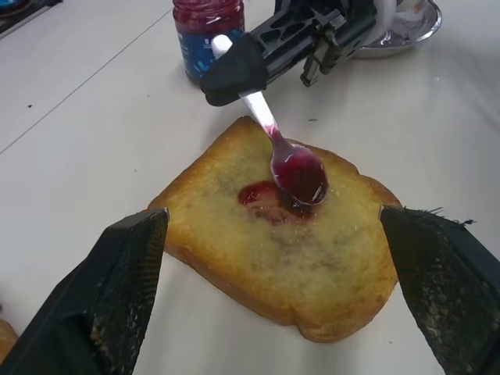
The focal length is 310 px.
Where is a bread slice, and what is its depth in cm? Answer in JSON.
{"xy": [315, 269], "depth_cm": 15.4}
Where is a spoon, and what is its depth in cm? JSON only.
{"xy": [298, 171], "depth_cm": 16.7}
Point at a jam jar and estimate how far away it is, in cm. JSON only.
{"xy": [201, 19], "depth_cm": 23.5}
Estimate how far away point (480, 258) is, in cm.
6.4
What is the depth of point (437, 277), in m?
0.07
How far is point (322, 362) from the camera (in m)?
0.16
